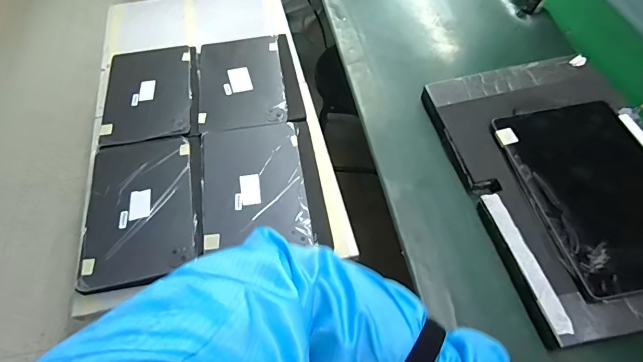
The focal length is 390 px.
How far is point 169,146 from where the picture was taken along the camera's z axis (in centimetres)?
69.6

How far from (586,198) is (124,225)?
640 mm

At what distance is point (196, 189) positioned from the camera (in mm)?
648

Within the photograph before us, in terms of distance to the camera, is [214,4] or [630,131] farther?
[214,4]

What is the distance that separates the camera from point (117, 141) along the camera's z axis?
2.307 ft

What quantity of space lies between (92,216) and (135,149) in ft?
0.449

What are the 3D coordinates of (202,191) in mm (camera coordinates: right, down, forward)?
(-198, 17, 647)

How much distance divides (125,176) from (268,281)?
0.439 meters

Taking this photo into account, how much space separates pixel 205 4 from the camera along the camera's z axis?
0.985 metres

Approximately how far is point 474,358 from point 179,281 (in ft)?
0.842

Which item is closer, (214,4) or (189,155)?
(189,155)

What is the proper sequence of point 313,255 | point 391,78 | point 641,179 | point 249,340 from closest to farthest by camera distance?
point 249,340
point 313,255
point 641,179
point 391,78

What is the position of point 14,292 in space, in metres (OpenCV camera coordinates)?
(-0.960, 0.347, 1.199)

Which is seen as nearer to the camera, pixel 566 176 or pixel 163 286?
pixel 163 286

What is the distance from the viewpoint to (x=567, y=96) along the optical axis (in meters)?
0.581

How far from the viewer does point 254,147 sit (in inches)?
27.51

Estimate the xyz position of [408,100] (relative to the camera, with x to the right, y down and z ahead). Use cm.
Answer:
(14.0, -13.2, 64.5)

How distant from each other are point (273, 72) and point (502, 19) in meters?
0.446

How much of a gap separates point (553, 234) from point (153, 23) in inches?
36.51

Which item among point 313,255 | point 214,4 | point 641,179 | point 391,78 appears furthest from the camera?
point 214,4

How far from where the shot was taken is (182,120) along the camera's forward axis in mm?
732

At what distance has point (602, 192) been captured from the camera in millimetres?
492

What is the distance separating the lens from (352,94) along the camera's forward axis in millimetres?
663
